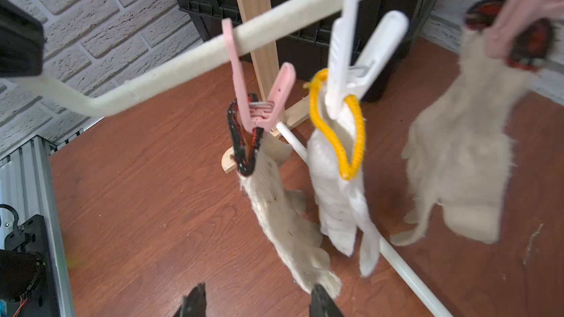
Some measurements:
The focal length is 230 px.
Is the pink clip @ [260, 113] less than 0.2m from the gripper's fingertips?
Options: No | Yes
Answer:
Yes
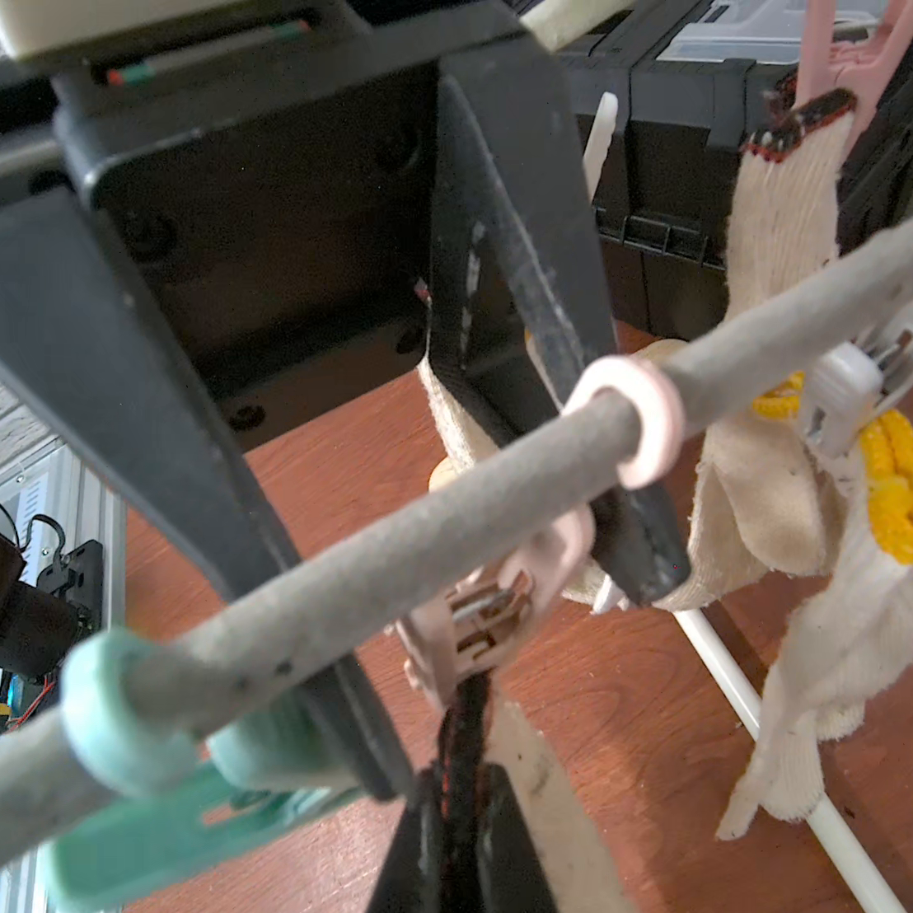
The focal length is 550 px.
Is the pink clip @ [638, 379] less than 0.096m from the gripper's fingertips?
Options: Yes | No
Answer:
Yes
